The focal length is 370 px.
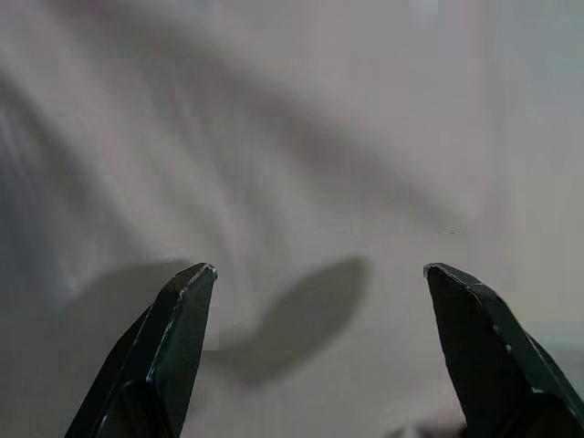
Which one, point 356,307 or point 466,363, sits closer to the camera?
point 466,363

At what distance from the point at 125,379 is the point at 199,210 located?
2.37 inches

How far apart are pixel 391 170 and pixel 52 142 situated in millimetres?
103

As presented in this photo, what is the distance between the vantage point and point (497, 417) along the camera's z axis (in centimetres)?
7.3

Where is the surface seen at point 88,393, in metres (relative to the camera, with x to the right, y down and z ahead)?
(-0.037, 0.031, 0.065)

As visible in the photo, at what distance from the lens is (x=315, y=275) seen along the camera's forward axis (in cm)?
12.9

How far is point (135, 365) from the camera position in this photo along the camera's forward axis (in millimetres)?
68

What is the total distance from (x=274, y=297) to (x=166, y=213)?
0.150 ft

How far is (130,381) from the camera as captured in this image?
0.065m

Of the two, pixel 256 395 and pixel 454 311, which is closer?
pixel 454 311

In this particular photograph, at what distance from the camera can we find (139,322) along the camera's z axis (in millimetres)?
78

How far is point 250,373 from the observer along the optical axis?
0.130 meters

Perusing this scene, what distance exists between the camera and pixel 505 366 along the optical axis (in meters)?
0.071

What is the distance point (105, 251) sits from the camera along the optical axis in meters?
0.108

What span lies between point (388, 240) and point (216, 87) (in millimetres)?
77

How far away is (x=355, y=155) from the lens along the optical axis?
0.124 m

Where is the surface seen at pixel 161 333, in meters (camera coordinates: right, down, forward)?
(-0.027, 0.023, 0.075)

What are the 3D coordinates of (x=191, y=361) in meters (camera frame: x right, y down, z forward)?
(-0.024, 0.034, 0.087)

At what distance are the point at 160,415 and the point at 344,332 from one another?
0.255 ft

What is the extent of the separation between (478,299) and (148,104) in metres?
0.102
